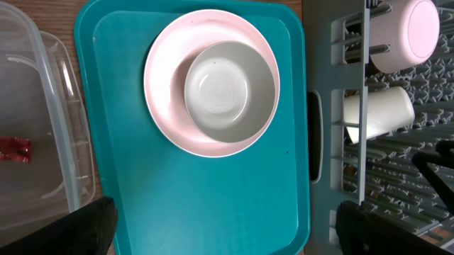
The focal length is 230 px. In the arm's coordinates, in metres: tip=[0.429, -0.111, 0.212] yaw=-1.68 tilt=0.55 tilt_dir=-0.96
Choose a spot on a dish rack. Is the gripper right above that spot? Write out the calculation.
Dish rack: at (358, 162)
Spot straight below the gripper: (154, 137)
Offset right in the image ≈ 0.256 m
Offset up in the image ≈ -0.033 m
Image right, in the arm's axes = (cos(yaw), sin(yaw)) = (cos(-1.68), sin(-1.68)) = (-0.109, -0.994)
Image up, in the arm's axes = (-sin(yaw), cos(yaw)) = (0.994, -0.109)
Move = offset right × image right + offset up × image up = 0.256 × (-0.109, -0.994) + (-0.033) × (0.994, -0.109) = (-0.061, -0.251) m
New position = tip + move = (0.429, -0.111) + (-0.061, -0.251) = (0.368, -0.362) m
Length of the move = √((-0.061)² + (-0.251)²) = 0.258 m
Lined up (within 0.02 m)? 0.258 ≥ 0.02, so no
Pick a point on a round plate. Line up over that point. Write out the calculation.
Round plate: at (206, 27)
Spot straight below the gripper: (154, 137)
Offset right in the image ≈ 0.064 m
Offset up in the image ≈ 0.141 m
Image right, in the arm's axes = (cos(yaw), sin(yaw)) = (cos(-1.68), sin(-1.68)) = (-0.109, -0.994)
Image up, in the arm's axes = (-sin(yaw), cos(yaw)) = (0.994, -0.109)
Move = offset right × image right + offset up × image up = 0.064 × (-0.109, -0.994) + 0.141 × (0.994, -0.109) = (0.133, -0.079) m
New position = tip + move = (0.429, -0.111) + (0.133, -0.079) = (0.562, -0.190) m
Length of the move = √(0.133² + (-0.079)²) = 0.155 m
Lined up to begin with (within 0.02 m)? 0.155 ≥ 0.02, so no
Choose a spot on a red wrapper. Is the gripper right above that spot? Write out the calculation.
Red wrapper: at (15, 145)
Spot straight below the gripper: (154, 137)
Offset right in the image ≈ -0.132 m
Offset up in the image ≈ 0.002 m
Image right, in the arm's axes = (cos(yaw), sin(yaw)) = (cos(-1.68), sin(-1.68)) = (-0.109, -0.994)
Image up, in the arm's axes = (-sin(yaw), cos(yaw)) = (0.994, -0.109)
Move = offset right × image right + offset up × image up = -0.132 × (-0.109, -0.994) + 0.002 × (0.994, -0.109) = (0.016, 0.131) m
New position = tip + move = (0.429, -0.111) + (0.016, 0.131) = (0.445, 0.020) m
Length of the move = √(0.016² + 0.131²) = 0.132 m
Lined up (within 0.02 m)? 0.132 ≥ 0.02, so no
